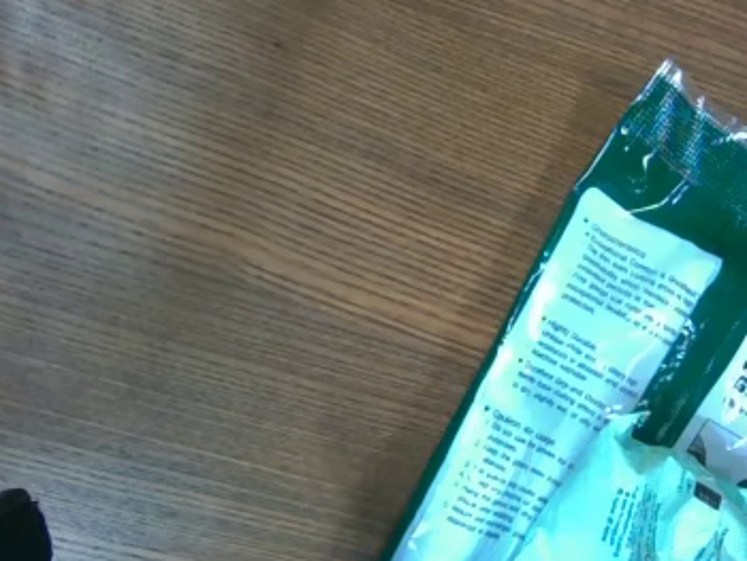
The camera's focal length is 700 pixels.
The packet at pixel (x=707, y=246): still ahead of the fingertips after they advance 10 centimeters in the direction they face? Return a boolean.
True
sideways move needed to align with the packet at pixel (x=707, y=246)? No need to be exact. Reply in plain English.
To line the gripper up with the packet at pixel (x=707, y=246), it needs to move 9 centimeters right.
